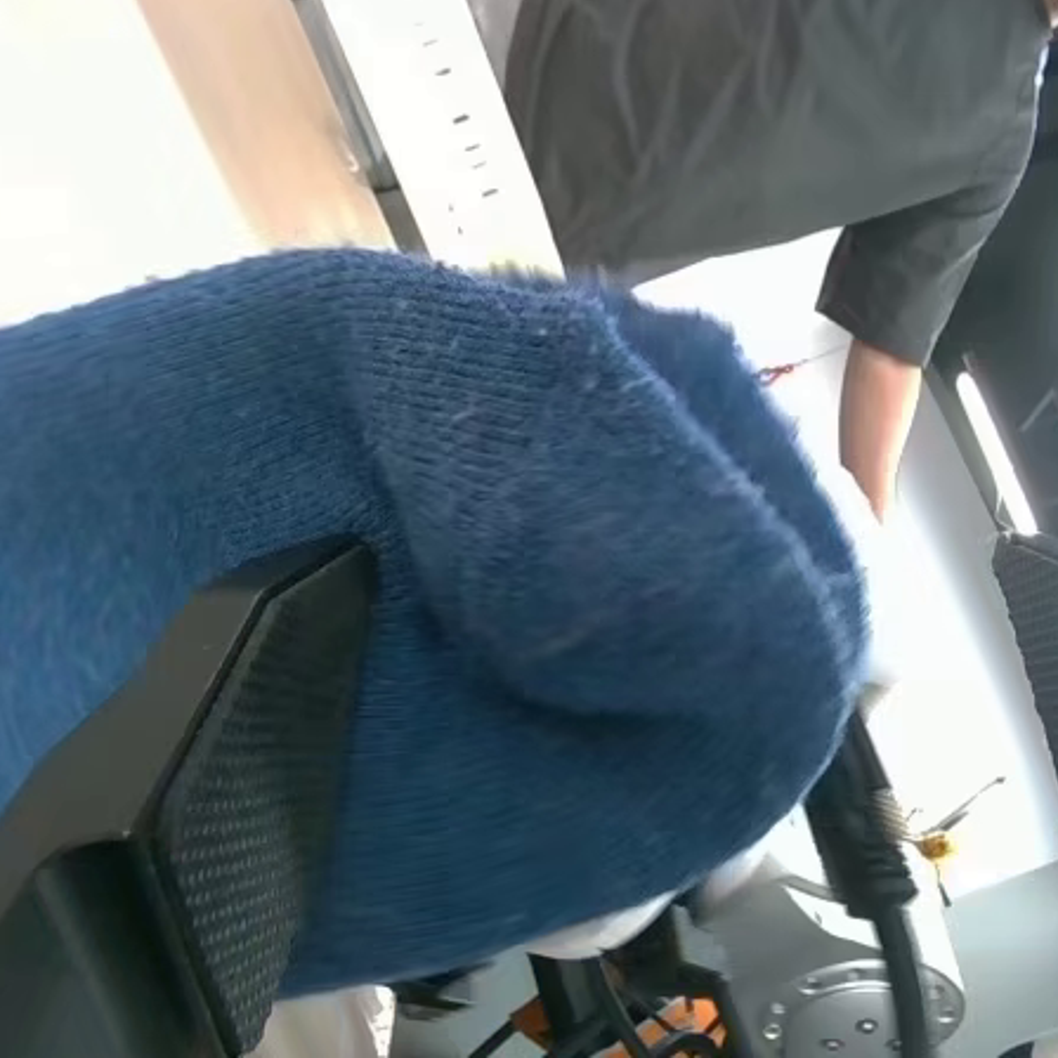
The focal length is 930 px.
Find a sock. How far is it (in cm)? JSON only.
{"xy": [435, 636], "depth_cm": 9.7}
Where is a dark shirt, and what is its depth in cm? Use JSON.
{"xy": [787, 90], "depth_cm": 82.7}
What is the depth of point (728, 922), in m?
0.221
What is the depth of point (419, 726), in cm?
9.7
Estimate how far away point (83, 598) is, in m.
0.097
